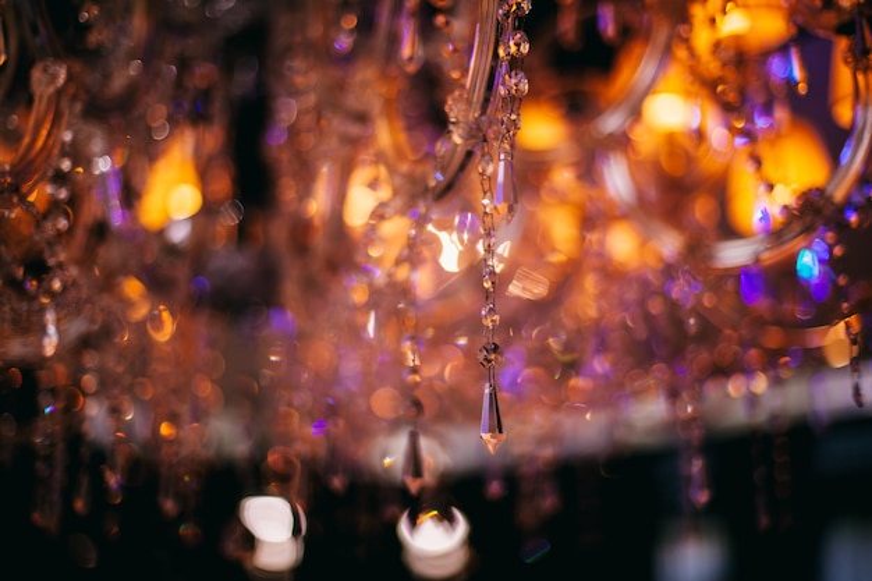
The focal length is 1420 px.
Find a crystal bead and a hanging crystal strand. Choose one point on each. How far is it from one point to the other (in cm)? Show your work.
Crystal bead: at (506, 188), depth ≈ 83.5 cm
Hanging crystal strand: at (489, 314), depth ≈ 84.3 cm
Gap in the image plane ≈ 7.5 cm
Depth gap = 84.3 - 83.5 = 0.8 cm
Total distance = √(gap in the image plane² + depth gap²) = √(7.5² + 0.8²) = 7.5 cm
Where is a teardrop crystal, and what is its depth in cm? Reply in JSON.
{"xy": [492, 420], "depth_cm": 82.0}
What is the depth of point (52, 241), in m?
0.95
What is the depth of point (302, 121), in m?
1.20
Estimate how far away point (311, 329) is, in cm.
125.3
